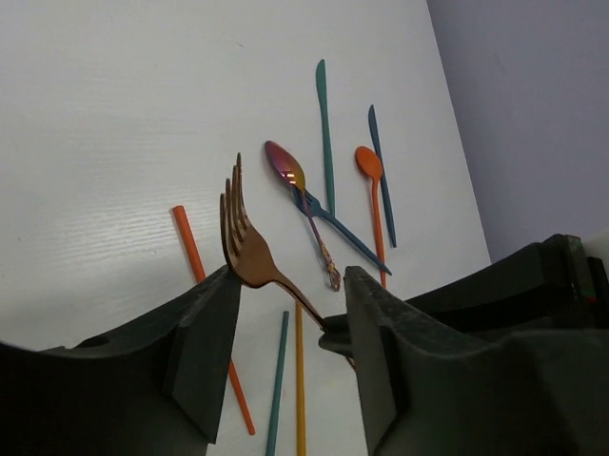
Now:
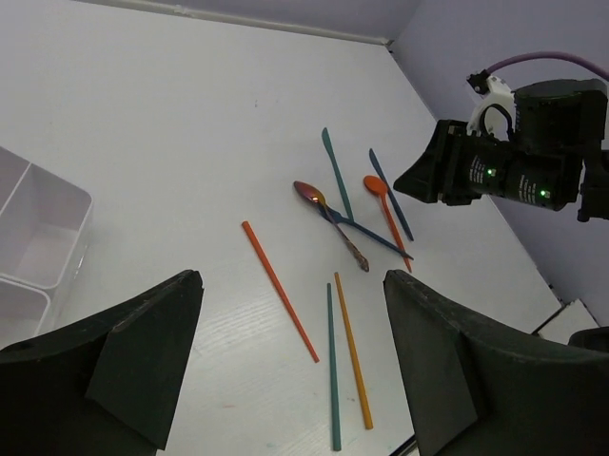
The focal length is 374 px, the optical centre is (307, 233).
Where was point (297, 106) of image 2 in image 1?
[290, 15]
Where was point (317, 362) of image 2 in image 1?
[252, 435]
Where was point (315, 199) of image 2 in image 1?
[290, 177]
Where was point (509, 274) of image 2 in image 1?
hidden
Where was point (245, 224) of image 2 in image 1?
[178, 210]
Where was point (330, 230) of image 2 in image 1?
[301, 226]
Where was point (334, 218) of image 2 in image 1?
[311, 208]
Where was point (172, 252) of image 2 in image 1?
[28, 256]
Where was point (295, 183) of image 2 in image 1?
[267, 145]
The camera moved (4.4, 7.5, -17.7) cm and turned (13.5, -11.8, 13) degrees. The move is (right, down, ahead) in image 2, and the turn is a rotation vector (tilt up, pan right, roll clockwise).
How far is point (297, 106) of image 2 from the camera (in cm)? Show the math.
In image 1: (290, 15)
Lens distortion: small
Corrected for the turn = (290, 15) rotated by (-13.5, 11.8, -13) degrees = (330, 120)
Disparity in x = 330 - 297 = 33 px
Pixels from centre = 330 - 307 = 23 px
Depth = (focal length * move right - pixels from centre * move ahead) / disparity = (374 * 4.4 - 23 * (-17.7)) / 33 = (1645.6 - (-407.1)) / 33 = 2052.7 / 33 = 62.2 cm
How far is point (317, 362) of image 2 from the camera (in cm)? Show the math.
In image 1: (252, 435)
Lens distortion: small
Corrected for the turn = (252, 435) rotated by (-13.5, 11.8, -13) degrees = (393, 569)
Disparity in y = 569 - 362 = 207 px
Pixels from centre = 569 - 233 = 336 px
Depth = (focal length * move down - pixels from centre * move ahead) / disparity = (374 * 7.5 - 336 * (-17.7)) / 207 = (2805 - (-5947.2)) / 207 = 8752.2 / 207 = 42.3 cm
